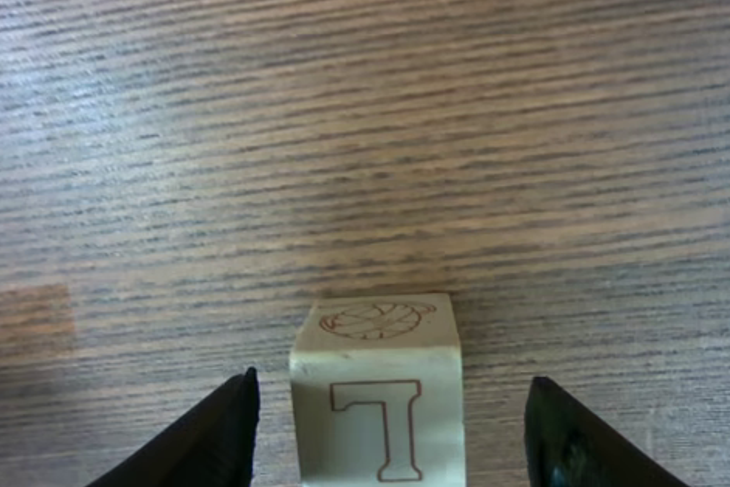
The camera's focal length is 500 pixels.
TCP line-up move for the white cube (centimeters):
left by 0.2 and up by 1.4
the white cube depth (from camera) (centimeters):
8.6
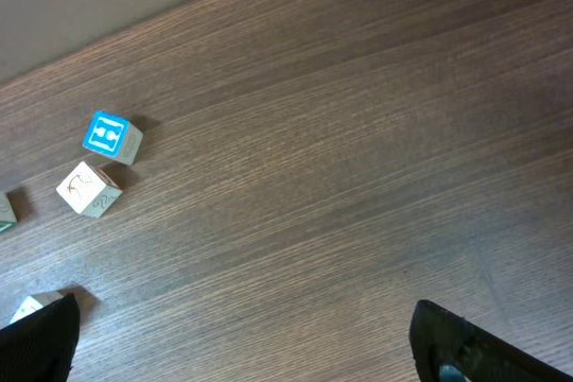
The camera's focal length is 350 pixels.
the white cube at <86, 189> depth (from camera) (centimeters):
26.0
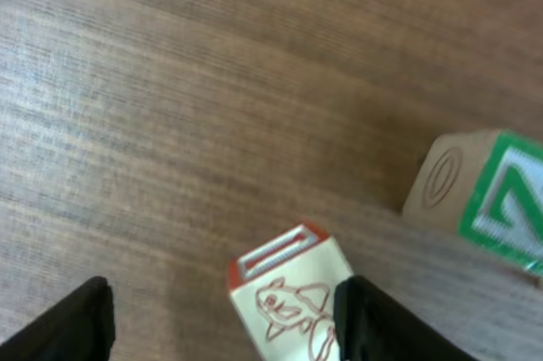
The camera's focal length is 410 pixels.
the red fish drawing at <289, 305> depth (from camera) (centimeters):
10.3
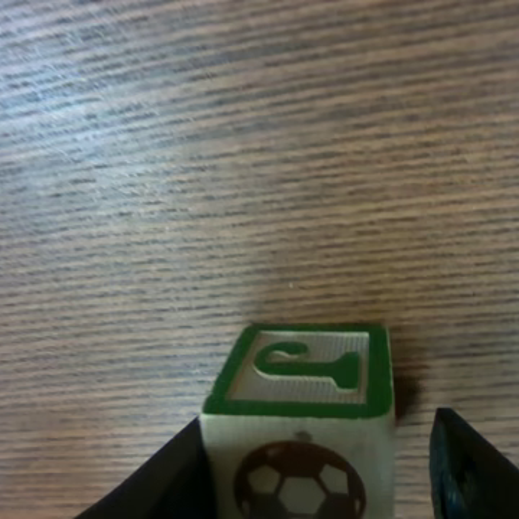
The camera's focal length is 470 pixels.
the soccer-ball cube at <297, 420> depth (from camera) (centimeters):
7.1
